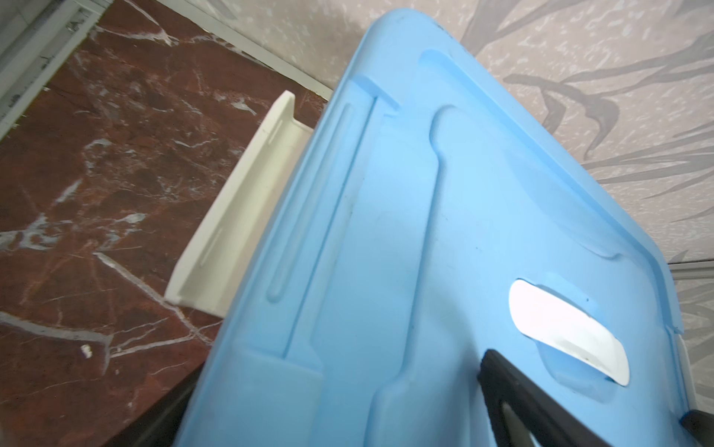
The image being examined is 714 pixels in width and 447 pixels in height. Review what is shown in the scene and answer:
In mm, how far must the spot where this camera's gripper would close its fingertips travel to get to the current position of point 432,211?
68

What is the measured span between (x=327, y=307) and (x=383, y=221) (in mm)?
38

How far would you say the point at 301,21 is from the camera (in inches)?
11.22

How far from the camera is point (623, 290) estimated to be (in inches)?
7.01

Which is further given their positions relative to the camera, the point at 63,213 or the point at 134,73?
the point at 134,73

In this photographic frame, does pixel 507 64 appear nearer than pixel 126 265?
No

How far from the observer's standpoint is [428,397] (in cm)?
8.6

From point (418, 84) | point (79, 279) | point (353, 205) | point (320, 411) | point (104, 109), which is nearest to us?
point (320, 411)

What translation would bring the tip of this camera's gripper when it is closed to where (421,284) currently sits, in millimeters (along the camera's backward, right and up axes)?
(-4, 26, 28)

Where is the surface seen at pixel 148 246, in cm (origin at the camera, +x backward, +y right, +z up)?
(-20.1, -16.7, -1.8)

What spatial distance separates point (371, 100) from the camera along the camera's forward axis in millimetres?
110

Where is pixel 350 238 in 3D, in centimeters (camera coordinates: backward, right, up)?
(-9.0, -0.2, -0.5)

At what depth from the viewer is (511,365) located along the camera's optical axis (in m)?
0.082

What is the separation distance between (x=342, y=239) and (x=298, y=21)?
301 millimetres

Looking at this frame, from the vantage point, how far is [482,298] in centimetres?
11.1

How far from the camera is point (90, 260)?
7.22 inches

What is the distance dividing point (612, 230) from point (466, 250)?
0.166 m

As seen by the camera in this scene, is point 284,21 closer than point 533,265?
No

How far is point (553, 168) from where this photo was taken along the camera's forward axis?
0.171 meters

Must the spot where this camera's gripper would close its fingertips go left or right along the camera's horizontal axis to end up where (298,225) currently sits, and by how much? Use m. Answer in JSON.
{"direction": "left", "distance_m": 0.018}

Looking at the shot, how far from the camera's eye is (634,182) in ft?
1.373

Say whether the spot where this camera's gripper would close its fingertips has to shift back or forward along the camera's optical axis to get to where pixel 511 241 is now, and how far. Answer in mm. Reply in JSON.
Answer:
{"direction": "forward", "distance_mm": 38}

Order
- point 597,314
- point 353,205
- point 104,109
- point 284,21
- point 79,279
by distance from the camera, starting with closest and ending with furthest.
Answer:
1. point 353,205
2. point 597,314
3. point 79,279
4. point 104,109
5. point 284,21

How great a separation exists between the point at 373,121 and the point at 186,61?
0.254 m

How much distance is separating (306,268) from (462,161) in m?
0.095

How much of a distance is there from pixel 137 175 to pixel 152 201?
0.078ft

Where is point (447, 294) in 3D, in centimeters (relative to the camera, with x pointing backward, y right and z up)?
(-10.2, 3.7, -2.7)
